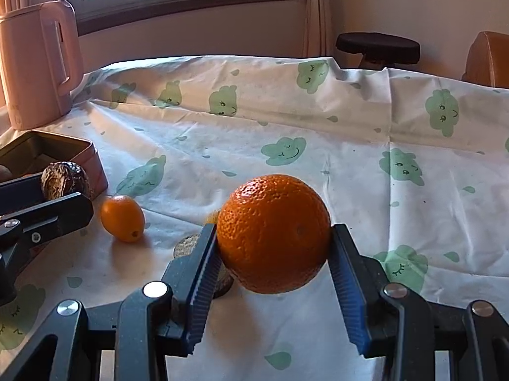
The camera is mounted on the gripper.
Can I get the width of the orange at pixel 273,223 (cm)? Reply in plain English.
The real-world width of the orange at pixel 273,223 is close to 4.1 centimetres.

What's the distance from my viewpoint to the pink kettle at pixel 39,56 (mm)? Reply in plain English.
Seen from the camera, the pink kettle at pixel 39,56 lies at a depth of 384 millimetres.

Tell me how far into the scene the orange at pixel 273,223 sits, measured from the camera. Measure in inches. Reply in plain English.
The camera is separated from the orange at pixel 273,223 by 3.9 inches.

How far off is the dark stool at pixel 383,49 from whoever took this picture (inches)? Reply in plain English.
The dark stool at pixel 383,49 appears at a camera distance of 70.2 inches.

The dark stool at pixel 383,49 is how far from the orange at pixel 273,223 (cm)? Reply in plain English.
distance from the orange at pixel 273,223 to the dark stool at pixel 383,49 is roughly 195.0 centimetres

